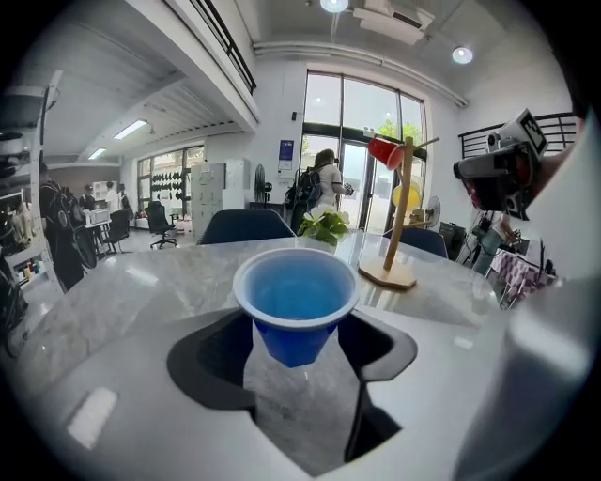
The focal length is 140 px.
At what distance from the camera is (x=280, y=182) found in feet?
10.019

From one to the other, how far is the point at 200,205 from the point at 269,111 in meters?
2.711

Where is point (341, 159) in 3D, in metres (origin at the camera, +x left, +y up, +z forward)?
(-1.110, 1.949, 3.164)

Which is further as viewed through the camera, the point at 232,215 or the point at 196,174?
the point at 196,174

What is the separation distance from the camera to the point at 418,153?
2.948 m

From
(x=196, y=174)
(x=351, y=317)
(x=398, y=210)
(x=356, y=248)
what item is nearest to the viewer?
(x=351, y=317)

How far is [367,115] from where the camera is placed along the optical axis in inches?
109.07

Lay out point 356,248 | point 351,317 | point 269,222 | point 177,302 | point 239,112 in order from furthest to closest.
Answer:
point 239,112 → point 269,222 → point 356,248 → point 177,302 → point 351,317

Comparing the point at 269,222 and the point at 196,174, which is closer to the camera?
the point at 269,222

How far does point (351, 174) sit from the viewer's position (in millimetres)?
3277

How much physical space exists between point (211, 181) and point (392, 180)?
448.2 centimetres

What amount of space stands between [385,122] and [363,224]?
2889 millimetres

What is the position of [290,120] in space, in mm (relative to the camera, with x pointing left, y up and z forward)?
(135, 2682, 2697)

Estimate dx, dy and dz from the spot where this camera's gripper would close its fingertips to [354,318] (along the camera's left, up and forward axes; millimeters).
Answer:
(-23, 10, -44)

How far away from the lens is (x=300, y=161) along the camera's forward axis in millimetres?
3056

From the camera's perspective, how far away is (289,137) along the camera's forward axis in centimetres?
280.5

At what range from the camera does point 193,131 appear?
8.736ft

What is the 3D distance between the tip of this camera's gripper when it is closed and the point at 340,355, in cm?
10.1

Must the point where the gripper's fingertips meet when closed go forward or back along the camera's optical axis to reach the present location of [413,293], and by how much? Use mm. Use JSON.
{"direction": "forward", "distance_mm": 134}

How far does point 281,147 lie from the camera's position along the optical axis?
2.862 meters

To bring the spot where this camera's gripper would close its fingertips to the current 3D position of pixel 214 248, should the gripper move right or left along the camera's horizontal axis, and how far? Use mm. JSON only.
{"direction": "left", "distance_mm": 262}

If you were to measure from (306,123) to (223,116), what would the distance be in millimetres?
1920

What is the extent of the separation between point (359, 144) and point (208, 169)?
361.1cm

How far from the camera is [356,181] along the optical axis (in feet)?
10.895

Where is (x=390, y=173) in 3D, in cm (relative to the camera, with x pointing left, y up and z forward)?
(-250.9, 172.9, 320.1)

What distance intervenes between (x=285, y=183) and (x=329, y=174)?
1.757 metres

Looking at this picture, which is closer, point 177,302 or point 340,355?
point 340,355
